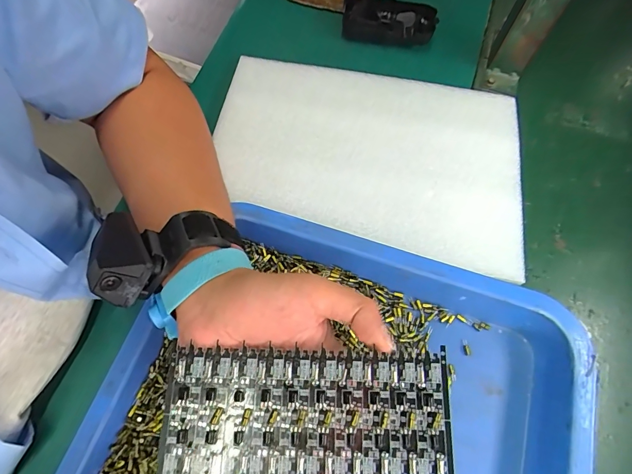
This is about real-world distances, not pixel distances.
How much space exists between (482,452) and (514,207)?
227mm

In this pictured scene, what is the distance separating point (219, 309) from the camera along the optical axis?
0.225 meters

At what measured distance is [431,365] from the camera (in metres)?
0.225

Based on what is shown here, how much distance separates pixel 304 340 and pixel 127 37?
265 mm

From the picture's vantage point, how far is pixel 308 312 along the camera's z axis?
220mm

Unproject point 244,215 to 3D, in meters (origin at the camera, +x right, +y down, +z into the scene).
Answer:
(-0.062, -0.019, 0.323)

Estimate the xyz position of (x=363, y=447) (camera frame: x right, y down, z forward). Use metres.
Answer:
(0.027, 0.121, 0.212)

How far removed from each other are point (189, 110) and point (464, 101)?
0.297 metres

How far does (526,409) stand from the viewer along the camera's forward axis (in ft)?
0.954

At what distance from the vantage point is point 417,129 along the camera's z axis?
0.399 meters

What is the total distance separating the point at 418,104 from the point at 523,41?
0.128 m

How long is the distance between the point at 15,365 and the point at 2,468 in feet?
0.227

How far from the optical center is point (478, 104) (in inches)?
16.57

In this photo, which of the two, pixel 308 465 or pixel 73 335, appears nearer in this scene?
pixel 308 465

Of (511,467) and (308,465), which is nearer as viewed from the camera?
(308,465)

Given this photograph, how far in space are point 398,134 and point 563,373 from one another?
10.33 inches

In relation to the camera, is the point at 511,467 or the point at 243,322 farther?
the point at 511,467

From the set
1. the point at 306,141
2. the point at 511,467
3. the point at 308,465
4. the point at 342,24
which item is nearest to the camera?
the point at 308,465

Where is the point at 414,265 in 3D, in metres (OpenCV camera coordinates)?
(0.081, 0.024, 0.307)

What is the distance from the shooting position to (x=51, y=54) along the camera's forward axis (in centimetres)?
23.8

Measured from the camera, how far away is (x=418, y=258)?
0.310 meters

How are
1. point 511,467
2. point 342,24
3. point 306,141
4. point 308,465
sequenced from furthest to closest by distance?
1. point 342,24
2. point 306,141
3. point 511,467
4. point 308,465

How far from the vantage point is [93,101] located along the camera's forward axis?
0.929ft
